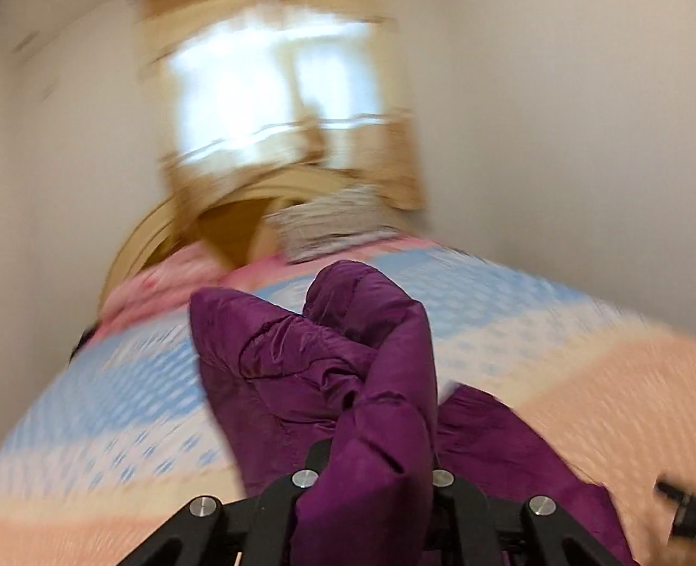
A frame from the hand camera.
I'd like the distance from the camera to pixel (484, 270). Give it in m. 0.883 metres
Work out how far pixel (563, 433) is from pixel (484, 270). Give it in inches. 25.7 inches
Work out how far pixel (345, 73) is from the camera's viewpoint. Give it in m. 1.658 metres
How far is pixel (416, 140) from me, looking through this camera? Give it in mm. 1821 millimetres
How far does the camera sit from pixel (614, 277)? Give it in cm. 107.9 centimetres
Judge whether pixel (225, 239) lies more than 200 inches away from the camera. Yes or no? no
